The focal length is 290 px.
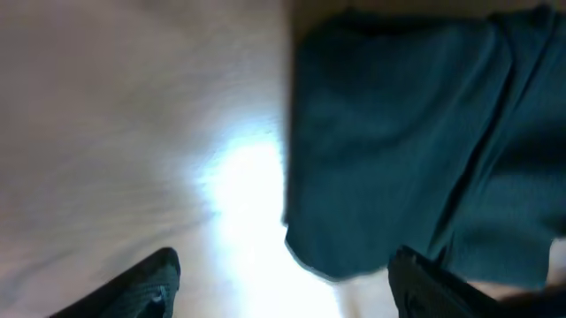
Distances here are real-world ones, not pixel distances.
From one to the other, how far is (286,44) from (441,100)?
4.20 inches

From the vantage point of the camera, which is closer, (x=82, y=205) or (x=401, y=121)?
(x=401, y=121)

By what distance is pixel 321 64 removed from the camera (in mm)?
183

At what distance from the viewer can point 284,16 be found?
18.1cm

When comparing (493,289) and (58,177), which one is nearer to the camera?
(58,177)

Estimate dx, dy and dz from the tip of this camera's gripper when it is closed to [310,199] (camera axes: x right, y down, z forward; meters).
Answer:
(0.020, -0.004, 0.117)

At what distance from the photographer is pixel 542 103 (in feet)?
0.654

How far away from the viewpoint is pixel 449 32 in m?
0.172

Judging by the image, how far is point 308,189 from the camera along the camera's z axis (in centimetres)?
21.0

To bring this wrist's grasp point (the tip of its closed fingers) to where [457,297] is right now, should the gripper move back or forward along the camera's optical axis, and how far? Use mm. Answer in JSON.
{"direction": "back", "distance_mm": 34}

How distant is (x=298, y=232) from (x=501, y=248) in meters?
0.181

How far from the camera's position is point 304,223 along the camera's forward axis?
220 mm

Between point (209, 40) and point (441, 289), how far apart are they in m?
0.177

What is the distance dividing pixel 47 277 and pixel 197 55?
220mm

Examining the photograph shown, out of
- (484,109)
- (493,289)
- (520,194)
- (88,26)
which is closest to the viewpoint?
(88,26)

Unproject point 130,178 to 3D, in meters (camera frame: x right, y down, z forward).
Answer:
(-0.113, 0.014, 0.209)

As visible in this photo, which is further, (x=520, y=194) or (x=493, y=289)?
(x=493, y=289)

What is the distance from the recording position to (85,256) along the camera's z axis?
0.229 m

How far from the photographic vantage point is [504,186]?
0.726 ft

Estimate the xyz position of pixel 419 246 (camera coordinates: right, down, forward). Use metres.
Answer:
(0.109, 0.071, 0.231)

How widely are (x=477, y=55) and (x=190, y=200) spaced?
22.0 cm

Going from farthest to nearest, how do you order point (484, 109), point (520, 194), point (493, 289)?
point (493, 289) → point (520, 194) → point (484, 109)

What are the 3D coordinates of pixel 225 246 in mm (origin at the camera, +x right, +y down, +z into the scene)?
(-51, 75, 245)

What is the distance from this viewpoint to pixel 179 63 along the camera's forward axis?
18.3 centimetres

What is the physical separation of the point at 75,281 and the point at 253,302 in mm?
154

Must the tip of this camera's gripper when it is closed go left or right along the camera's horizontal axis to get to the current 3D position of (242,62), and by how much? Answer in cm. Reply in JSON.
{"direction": "left", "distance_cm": 2.7}

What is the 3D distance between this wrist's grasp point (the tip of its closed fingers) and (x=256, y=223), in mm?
148
